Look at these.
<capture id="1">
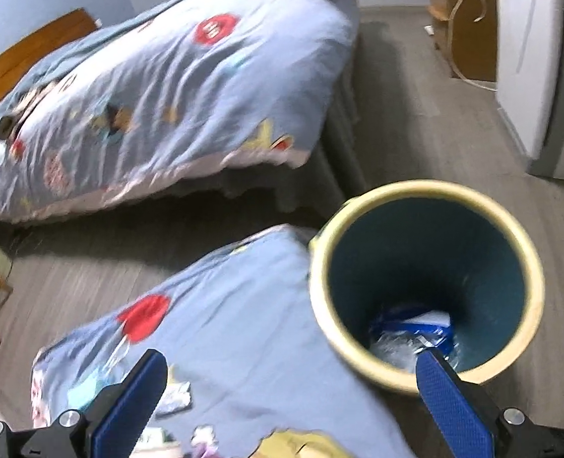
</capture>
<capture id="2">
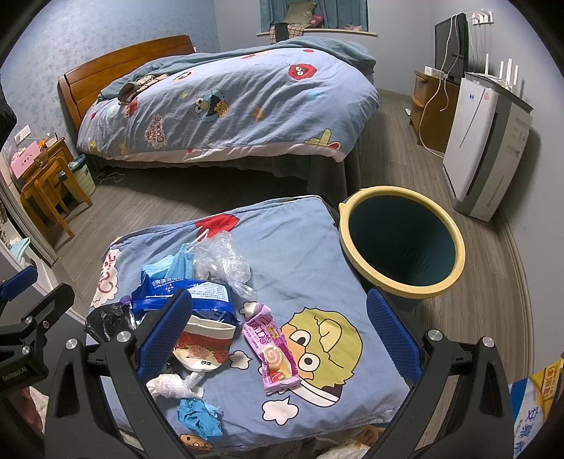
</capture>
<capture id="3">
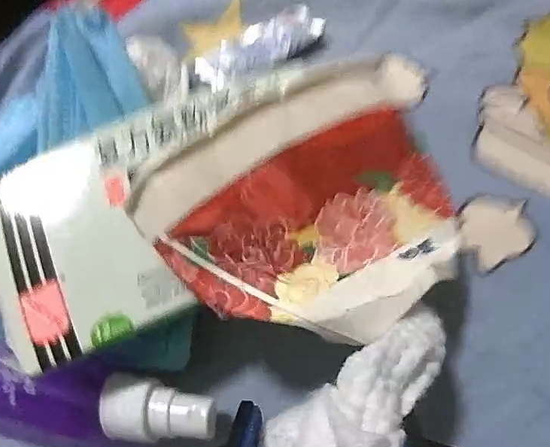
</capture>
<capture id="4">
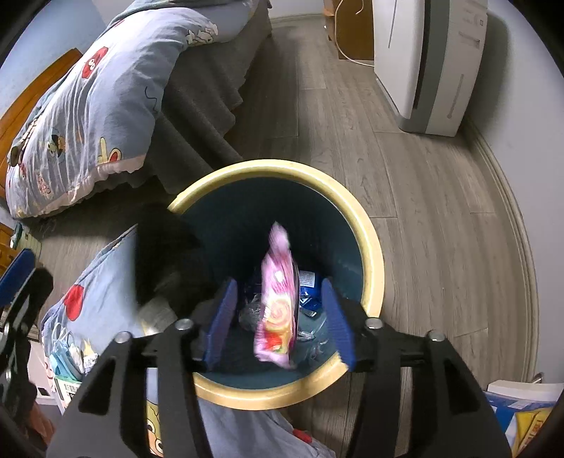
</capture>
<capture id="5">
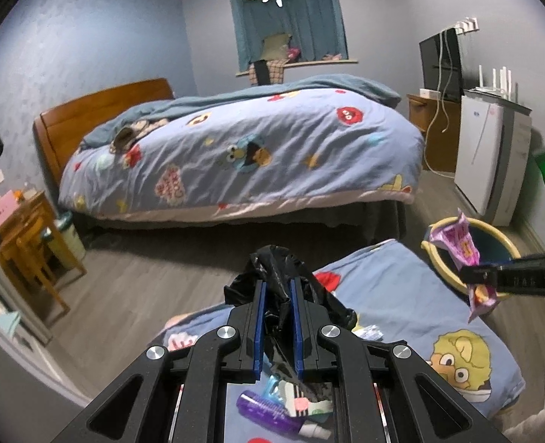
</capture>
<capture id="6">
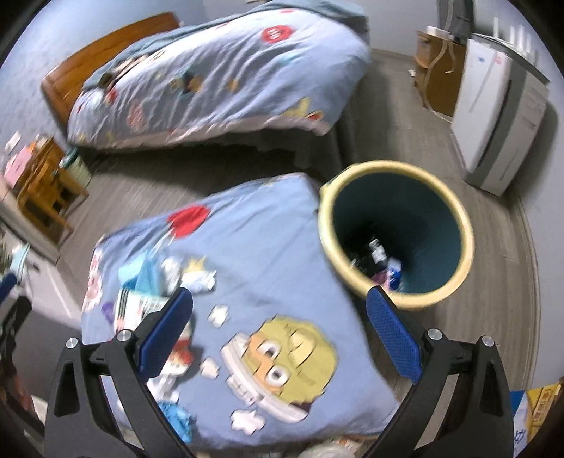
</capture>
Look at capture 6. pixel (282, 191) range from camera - 37.9 cm
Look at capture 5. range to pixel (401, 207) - 64.1 cm
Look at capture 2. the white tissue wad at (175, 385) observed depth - 20.1 cm
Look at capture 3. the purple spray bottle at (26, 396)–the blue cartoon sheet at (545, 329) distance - 18.2 cm
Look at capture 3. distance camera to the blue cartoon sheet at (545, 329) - 13.7 cm
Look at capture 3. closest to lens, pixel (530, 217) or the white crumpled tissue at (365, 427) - The white crumpled tissue at (365, 427)
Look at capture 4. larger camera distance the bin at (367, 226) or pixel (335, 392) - Pixel (335, 392)
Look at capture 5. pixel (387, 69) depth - 219.8 cm
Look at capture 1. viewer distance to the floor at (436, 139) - 82.9 cm
